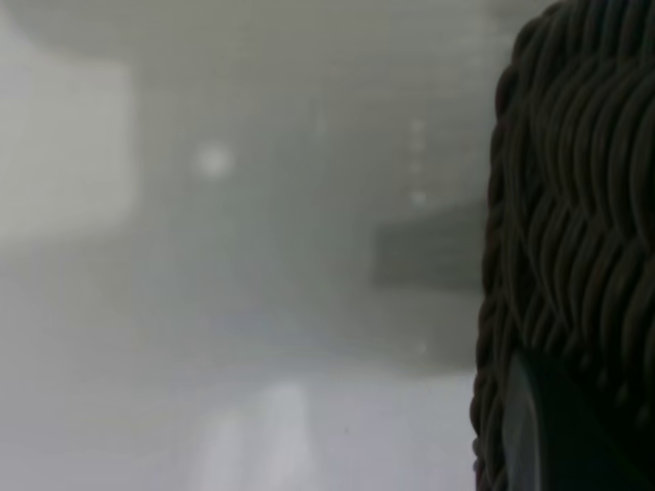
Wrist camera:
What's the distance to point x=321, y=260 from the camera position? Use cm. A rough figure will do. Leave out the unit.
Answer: 20
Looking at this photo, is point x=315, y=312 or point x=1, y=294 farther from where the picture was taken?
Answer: point x=315, y=312
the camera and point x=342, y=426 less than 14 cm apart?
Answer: nope
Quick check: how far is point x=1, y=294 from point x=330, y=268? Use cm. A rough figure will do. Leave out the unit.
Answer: 10
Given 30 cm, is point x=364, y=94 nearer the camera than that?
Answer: yep
